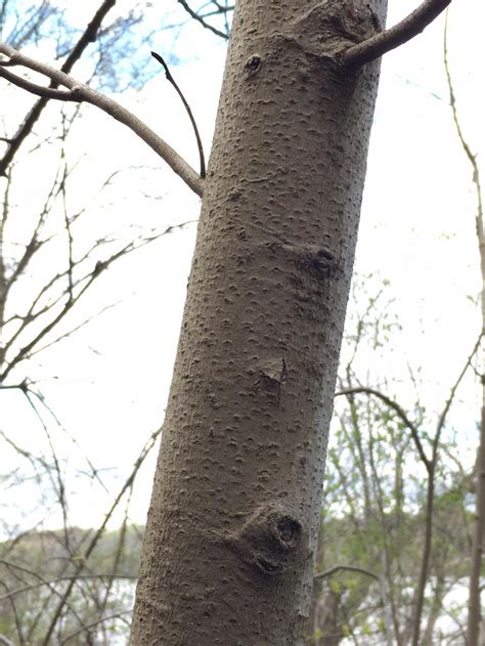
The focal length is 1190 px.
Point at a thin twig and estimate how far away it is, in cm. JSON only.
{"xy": [187, 109], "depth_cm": 102.7}
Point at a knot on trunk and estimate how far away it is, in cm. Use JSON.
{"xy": [269, 540], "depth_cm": 78.2}
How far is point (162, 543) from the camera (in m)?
0.80
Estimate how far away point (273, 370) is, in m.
0.80
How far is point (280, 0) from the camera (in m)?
0.92
